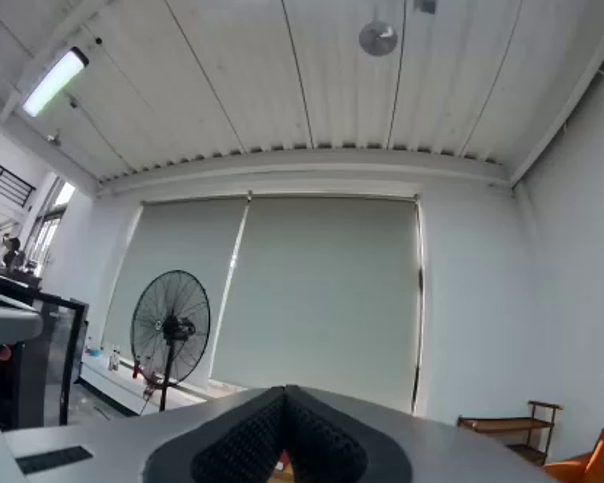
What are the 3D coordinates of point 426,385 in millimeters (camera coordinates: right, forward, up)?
(931, 1262, -1009)

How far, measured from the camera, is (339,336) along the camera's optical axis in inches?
65.70

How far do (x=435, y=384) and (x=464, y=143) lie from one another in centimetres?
211.5

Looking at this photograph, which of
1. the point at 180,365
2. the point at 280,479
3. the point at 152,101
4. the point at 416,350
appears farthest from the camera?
the point at 152,101

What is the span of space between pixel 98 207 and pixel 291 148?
329.1 centimetres

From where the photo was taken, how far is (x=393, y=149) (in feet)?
6.798

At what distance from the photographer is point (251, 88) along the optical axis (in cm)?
166.8

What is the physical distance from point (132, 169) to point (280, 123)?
234.2 cm

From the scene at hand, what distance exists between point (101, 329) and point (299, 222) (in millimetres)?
2760

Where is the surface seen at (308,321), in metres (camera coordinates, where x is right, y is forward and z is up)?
(0.061, 1.757, -0.674)

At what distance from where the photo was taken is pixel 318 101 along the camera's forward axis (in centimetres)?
174.4

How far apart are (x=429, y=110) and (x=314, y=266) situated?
66.43 inches

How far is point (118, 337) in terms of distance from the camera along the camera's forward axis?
1935mm

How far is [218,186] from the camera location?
2.420 metres

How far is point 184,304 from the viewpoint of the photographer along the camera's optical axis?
1377mm

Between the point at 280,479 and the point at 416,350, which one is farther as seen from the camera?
the point at 416,350

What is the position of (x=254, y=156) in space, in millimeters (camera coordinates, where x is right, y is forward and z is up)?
(-501, 2311, 927)

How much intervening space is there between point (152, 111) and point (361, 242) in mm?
2471

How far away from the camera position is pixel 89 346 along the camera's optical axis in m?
1.857

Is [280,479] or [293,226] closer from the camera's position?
[280,479]

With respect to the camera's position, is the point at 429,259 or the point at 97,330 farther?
the point at 97,330

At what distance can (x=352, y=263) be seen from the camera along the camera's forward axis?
76.31 inches

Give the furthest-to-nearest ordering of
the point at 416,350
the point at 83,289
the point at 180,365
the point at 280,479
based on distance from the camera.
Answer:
the point at 83,289
the point at 416,350
the point at 180,365
the point at 280,479
